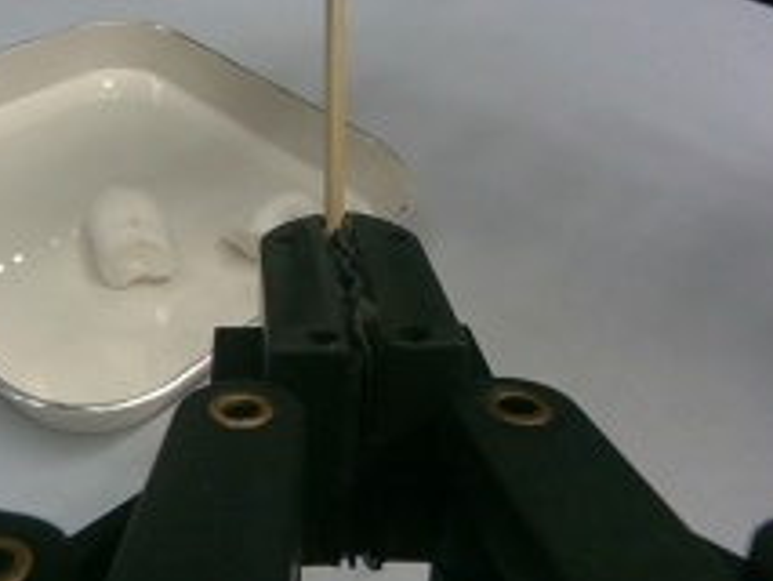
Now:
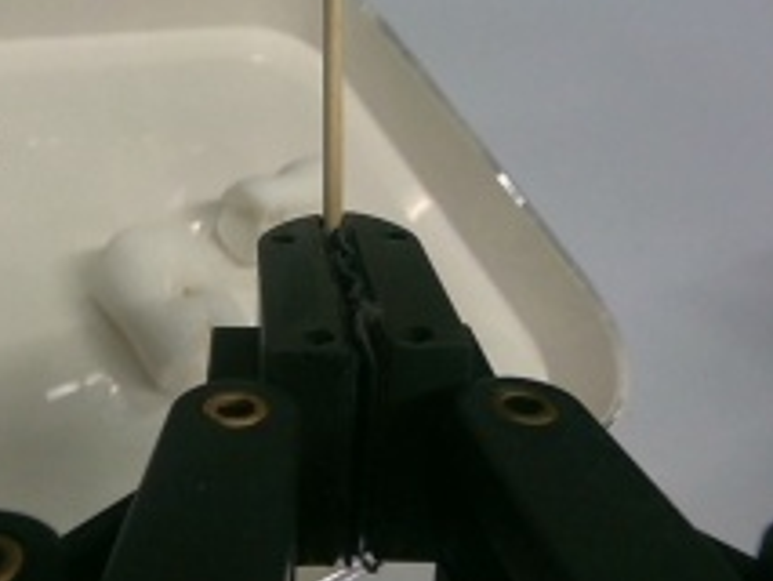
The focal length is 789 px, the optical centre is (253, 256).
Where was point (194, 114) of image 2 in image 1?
[71, 137]
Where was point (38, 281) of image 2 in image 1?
[4, 260]
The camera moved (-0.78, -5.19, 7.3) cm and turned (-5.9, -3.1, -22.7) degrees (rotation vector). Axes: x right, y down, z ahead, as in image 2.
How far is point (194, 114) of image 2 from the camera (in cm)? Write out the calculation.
In image 1: (71, 137)
Lens distortion: small
Corrected for the turn = (71, 137) rotated by (5.9, 3.1, 22.7) degrees = (187, 2)
Parallax in y = 2 − 114 = -112 px
Pixels from centre = 2 − 256 = -254 px
Depth = (focal length × move down − pixels from centre × move ahead) ÷ parallax = (789 × (-5.19) − (-254) × 7.3) ÷ (-112) = (-4094.91 − (-1854.2)) ÷ (-112) = -2240.71 ÷ (-112) = 20.0 cm
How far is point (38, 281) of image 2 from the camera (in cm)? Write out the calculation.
In image 1: (4, 260)
Lens distortion: small
Corrected for the turn = (4, 260) rotated by (5.9, 3.1, 22.7) degrees = (80, 93)
Parallax in y = 93 − 281 = -188 px
Pixels from centre = 93 − 256 = -163 px
Depth = (focal length × move down − pixels from centre × move ahead) ÷ parallax = (789 × (-5.19) − (-163) × 7.3) ÷ (-188) = (-4094.91 − (-1189.9)) ÷ (-188) = -2905.01 ÷ (-188) = 15.5 cm
